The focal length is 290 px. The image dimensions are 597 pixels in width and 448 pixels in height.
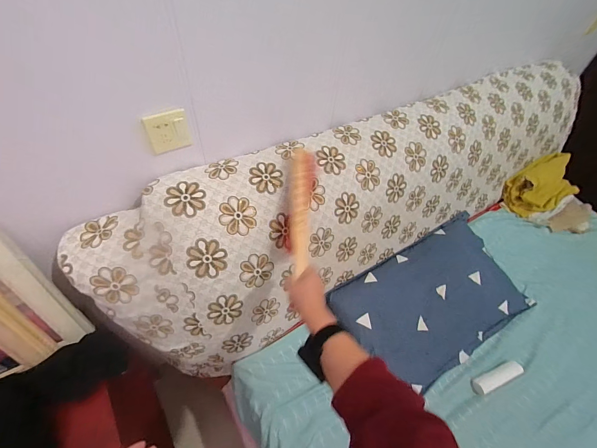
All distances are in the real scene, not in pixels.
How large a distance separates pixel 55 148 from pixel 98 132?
92 millimetres

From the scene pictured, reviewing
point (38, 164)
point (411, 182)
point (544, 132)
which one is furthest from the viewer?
point (544, 132)

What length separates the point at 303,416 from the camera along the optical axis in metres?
0.81

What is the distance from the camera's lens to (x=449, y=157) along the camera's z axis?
1.00 metres

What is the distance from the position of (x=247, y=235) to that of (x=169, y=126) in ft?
0.95

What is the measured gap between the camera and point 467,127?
1.03m

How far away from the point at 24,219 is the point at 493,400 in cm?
137.8

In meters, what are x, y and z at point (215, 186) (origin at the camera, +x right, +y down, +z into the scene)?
(-0.192, -0.086, 0.677)

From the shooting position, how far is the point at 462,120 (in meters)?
1.02

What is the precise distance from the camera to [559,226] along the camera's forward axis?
1.41 m

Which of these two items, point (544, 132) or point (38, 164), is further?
point (544, 132)

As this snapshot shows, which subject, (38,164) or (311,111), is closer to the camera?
(38,164)

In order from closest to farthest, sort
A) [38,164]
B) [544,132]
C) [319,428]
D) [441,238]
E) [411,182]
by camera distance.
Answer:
[38,164] < [319,428] < [411,182] < [441,238] < [544,132]

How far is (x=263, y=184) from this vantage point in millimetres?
718

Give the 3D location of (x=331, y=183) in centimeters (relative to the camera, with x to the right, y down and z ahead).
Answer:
(8.9, -10.9, 78.3)

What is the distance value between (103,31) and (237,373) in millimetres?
885

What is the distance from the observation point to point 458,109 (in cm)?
103.9

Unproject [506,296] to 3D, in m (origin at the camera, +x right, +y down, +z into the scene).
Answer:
(0.785, 0.272, 1.099)

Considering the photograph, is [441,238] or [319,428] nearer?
[319,428]

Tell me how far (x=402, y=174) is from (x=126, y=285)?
2.616 feet

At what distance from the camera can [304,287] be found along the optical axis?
543mm

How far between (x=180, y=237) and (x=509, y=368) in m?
1.10

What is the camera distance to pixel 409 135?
926 millimetres
